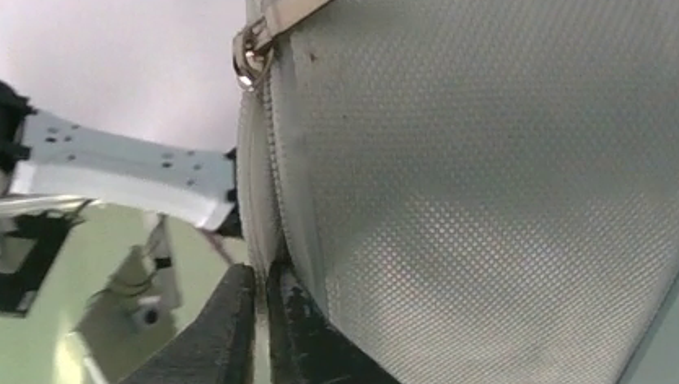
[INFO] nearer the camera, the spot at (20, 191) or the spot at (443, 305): spot at (443, 305)
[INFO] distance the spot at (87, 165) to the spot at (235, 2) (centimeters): 37
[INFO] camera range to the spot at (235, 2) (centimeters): 89
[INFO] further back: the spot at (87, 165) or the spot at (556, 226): spot at (87, 165)
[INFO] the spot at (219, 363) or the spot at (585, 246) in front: spot at (219, 363)
